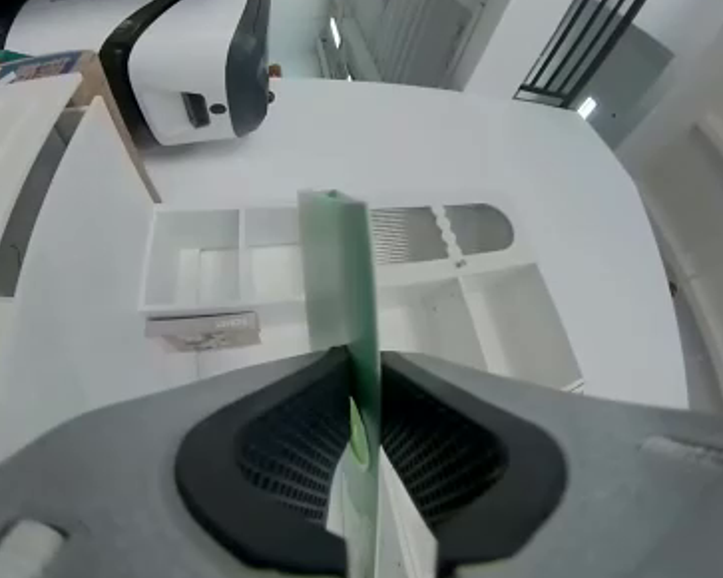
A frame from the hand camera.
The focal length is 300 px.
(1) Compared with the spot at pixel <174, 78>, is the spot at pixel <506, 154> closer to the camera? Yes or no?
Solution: no
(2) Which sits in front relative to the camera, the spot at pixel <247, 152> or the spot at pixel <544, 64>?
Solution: the spot at pixel <247, 152>
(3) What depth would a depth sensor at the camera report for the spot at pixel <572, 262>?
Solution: 1.31 meters
